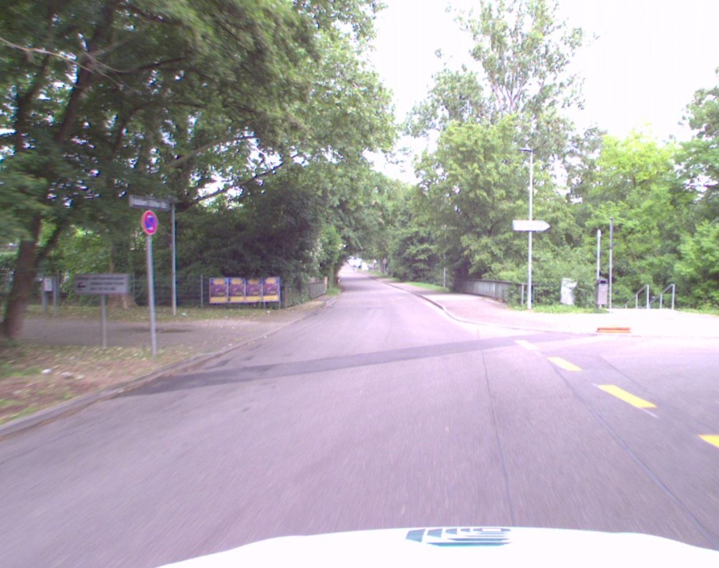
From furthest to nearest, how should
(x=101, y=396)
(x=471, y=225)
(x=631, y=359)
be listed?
1. (x=471, y=225)
2. (x=631, y=359)
3. (x=101, y=396)

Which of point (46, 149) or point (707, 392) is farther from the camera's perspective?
point (46, 149)

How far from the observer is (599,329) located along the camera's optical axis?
1623cm

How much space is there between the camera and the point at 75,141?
1451cm

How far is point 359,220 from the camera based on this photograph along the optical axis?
5831cm

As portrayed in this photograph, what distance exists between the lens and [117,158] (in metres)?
13.8

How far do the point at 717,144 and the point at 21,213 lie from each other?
3140 cm

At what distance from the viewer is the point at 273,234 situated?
31287mm

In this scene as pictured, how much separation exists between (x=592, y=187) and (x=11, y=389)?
48328mm

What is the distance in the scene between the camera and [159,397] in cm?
887

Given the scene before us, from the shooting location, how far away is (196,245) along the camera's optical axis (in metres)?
28.4

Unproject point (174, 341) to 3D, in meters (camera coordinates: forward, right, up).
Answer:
(16.09, -4.21, -1.32)

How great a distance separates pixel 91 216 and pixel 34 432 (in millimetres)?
6519

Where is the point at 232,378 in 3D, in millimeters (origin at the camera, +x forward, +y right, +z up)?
(10205, -1830, -1415)

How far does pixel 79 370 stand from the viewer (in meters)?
10.5

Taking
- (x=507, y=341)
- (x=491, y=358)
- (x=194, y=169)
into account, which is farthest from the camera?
(x=194, y=169)

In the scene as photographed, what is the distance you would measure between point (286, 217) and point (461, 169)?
51.2ft

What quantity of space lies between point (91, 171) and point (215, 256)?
1390 centimetres

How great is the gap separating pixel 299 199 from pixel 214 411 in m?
20.6

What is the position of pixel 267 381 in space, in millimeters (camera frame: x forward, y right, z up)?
(9936, -1280, -1420)

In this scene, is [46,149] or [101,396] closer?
[101,396]

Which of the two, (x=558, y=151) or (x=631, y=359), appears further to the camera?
(x=558, y=151)

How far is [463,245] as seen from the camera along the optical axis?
1626 inches
